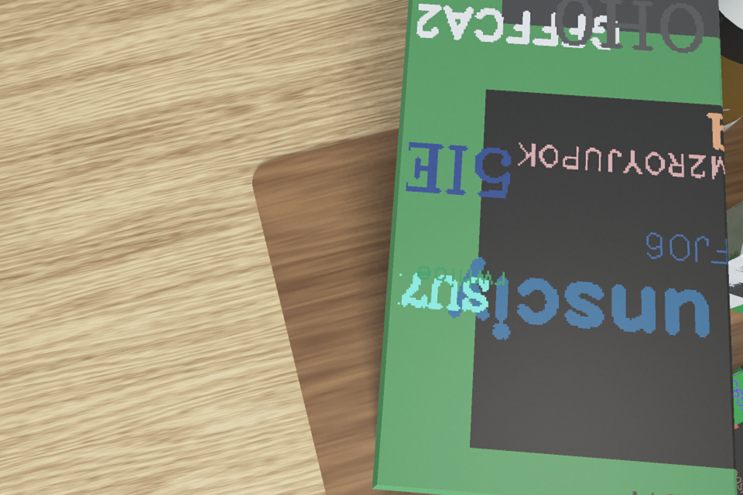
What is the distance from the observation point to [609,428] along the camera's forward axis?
0.123 meters

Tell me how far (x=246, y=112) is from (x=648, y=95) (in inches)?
10.70

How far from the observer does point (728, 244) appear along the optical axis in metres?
0.299

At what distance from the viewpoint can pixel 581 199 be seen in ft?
0.434

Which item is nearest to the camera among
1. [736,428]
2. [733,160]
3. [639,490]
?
[639,490]

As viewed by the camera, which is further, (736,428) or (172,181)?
(172,181)

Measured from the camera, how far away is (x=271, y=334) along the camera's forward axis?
0.352 meters

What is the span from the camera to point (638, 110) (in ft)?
0.447

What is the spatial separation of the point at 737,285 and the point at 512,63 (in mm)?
226

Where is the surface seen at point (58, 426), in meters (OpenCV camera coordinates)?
(-0.145, 0.083, 0.343)

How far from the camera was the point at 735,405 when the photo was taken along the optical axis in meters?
0.324

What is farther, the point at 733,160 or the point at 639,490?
the point at 733,160

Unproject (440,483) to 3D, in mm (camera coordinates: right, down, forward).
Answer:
(11, 39, 121)

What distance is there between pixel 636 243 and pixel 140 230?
0.934 ft

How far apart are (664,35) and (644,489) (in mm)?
83

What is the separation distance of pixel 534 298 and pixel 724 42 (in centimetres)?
19.3

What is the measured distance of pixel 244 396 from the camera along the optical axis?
34.5cm

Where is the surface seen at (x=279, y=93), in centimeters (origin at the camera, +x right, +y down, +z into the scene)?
(-4.8, -7.9, 38.2)

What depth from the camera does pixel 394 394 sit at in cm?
12.4

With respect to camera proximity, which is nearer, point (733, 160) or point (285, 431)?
point (285, 431)

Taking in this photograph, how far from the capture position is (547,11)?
141 mm

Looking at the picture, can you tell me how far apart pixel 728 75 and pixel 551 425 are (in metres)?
0.217

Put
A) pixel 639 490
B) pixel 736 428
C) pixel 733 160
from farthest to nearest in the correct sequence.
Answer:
pixel 733 160 > pixel 736 428 > pixel 639 490
